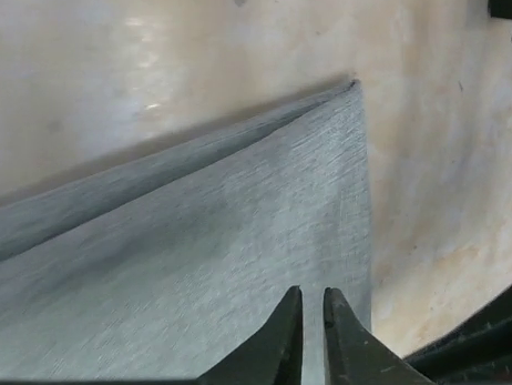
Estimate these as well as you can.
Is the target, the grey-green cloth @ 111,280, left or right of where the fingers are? Left
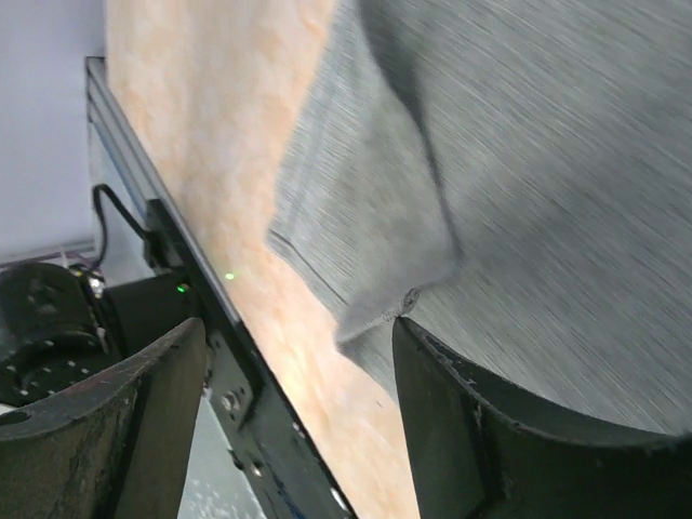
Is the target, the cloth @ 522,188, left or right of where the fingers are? Right
